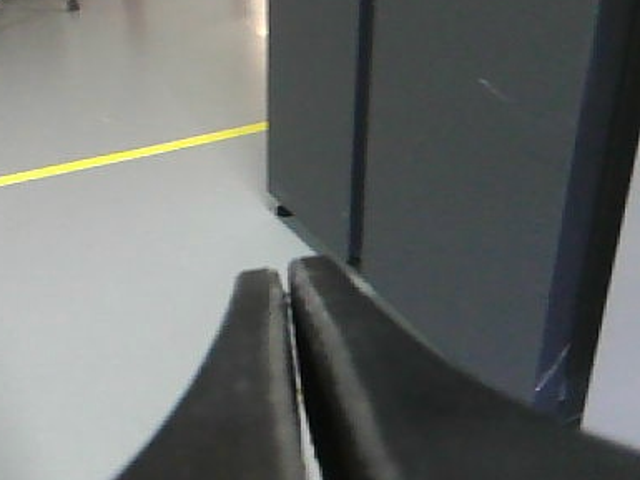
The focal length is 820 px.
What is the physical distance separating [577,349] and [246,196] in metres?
1.005

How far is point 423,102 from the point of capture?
1366 millimetres

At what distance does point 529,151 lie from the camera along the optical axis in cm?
118.9

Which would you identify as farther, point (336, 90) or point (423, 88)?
point (336, 90)

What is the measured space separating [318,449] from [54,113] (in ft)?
8.522

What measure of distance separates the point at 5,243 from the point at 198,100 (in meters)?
0.963

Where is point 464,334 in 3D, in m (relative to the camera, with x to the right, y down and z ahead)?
(0.236, 0.154, 1.428)

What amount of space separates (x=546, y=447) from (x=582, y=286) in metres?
1.222

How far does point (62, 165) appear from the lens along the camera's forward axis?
2.192 m

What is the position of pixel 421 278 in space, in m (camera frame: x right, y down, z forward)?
(0.178, 0.066, 1.509)

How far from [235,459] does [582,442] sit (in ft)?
0.089

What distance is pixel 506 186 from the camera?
4.103 ft

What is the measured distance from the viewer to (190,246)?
73.27 inches

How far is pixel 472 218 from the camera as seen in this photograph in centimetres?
134.0

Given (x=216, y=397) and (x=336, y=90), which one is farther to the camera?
(x=336, y=90)

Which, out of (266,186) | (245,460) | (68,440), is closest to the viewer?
(245,460)

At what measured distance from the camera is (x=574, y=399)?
136.6cm

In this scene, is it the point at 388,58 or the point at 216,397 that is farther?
the point at 388,58

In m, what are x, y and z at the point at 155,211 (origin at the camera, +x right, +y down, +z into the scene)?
(-0.402, -0.066, 1.992)

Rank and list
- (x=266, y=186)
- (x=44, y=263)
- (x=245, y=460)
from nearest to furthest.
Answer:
(x=245, y=460) → (x=44, y=263) → (x=266, y=186)

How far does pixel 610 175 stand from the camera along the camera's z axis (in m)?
1.143

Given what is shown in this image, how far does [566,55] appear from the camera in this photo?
1.084m

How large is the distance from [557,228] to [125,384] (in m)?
0.776
